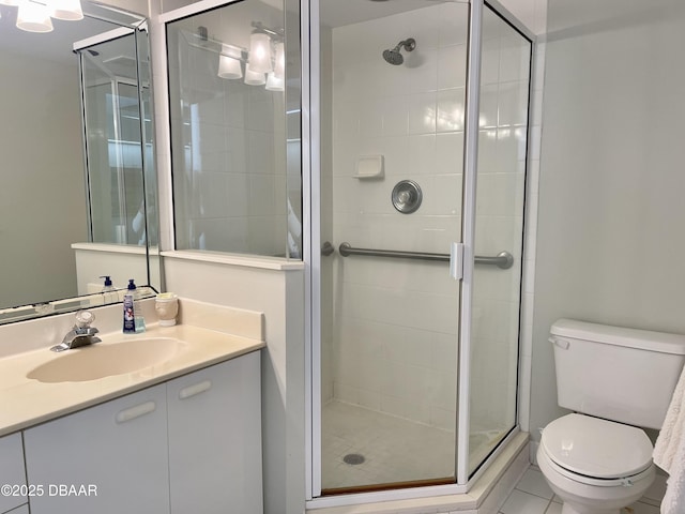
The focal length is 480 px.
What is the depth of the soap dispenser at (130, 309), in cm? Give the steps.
Opposite edges: (129, 279), (129, 333)
Real size ≈ 20.1 cm
Size in pixels = 333 - 279 = 54 px
Distance = focal length × real size / size in pixels = 480 × 20.1 / 54 = 178.7 cm
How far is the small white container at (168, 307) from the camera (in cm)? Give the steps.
Opposite edges: (166, 292), (166, 326)
Real size ≈ 13.4 cm
Size in pixels = 326 - 292 = 34 px
Distance = focal length × real size / size in pixels = 480 × 13.4 / 34 = 189.2 cm
